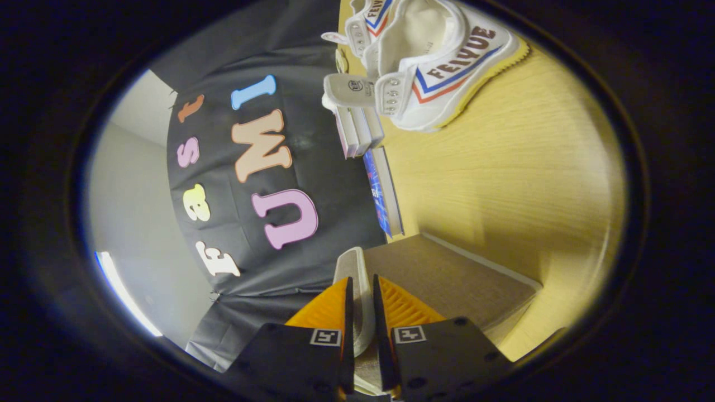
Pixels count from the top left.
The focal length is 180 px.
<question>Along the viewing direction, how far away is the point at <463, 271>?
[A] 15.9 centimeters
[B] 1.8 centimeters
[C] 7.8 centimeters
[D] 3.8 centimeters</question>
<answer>A</answer>
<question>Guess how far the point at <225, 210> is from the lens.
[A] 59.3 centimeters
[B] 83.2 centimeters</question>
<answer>B</answer>
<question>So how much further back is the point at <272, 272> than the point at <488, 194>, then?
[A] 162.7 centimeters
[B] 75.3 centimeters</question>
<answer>B</answer>
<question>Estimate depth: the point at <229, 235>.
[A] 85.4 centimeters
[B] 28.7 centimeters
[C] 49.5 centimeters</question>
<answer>A</answer>
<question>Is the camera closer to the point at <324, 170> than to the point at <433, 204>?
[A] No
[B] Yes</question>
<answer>A</answer>
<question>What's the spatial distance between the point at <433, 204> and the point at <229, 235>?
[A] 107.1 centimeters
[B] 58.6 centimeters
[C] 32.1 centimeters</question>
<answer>A</answer>
